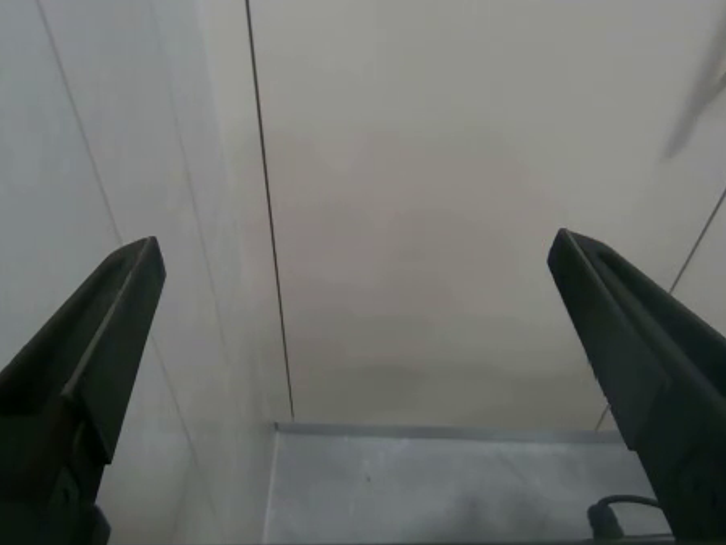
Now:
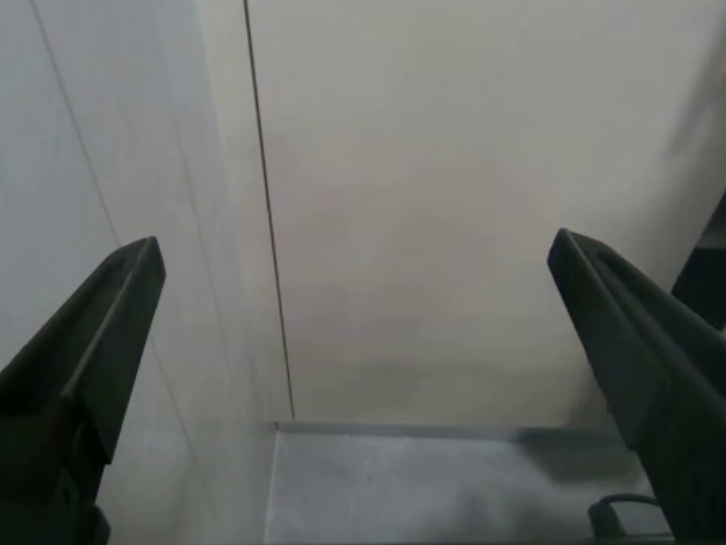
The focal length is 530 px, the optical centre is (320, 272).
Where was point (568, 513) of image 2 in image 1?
[567, 514]
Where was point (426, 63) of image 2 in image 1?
[426, 62]
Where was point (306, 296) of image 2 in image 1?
[306, 295]
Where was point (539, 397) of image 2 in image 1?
[538, 397]
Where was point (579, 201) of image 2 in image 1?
[579, 200]
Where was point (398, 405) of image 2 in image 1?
[398, 405]
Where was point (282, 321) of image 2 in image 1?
[281, 320]
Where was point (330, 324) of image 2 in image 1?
[330, 323]
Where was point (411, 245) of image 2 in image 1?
[411, 244]
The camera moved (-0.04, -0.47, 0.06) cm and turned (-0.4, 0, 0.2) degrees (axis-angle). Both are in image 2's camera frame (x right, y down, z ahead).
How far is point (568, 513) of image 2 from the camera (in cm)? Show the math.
In image 1: (567, 514)
Lens distortion: small
Without the rotation = (567, 514) rotated by (0.4, 0, -0.2) degrees = (567, 509)
Shift in y = 509 − 513 = -4 px, too small to triangulate
Estimated depth ≈ 72.1 cm
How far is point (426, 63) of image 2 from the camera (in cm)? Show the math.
In image 1: (426, 62)
Lens distortion: small
Without the rotation = (426, 62) rotated by (0.4, 0, -0.2) degrees = (426, 57)
Shift in y = 57 − 63 = -6 px, too small to triangulate
Estimated depth ≈ 38.3 cm
